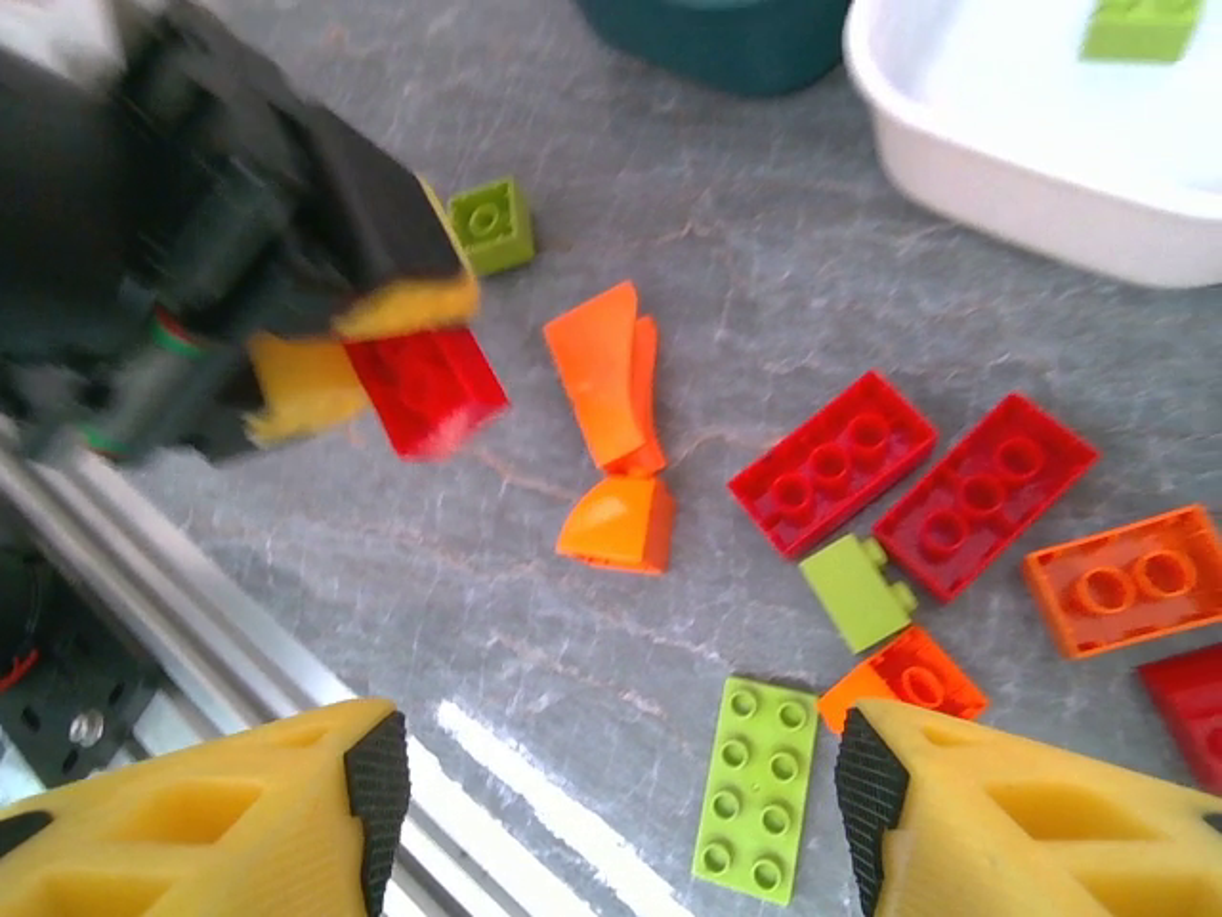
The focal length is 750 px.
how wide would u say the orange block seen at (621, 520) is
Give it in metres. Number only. 0.037
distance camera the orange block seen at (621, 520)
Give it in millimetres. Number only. 256
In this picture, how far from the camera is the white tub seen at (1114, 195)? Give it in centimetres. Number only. 20.2
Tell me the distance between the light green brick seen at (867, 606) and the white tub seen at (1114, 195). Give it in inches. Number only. 5.2
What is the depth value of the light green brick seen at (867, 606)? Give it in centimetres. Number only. 22.3
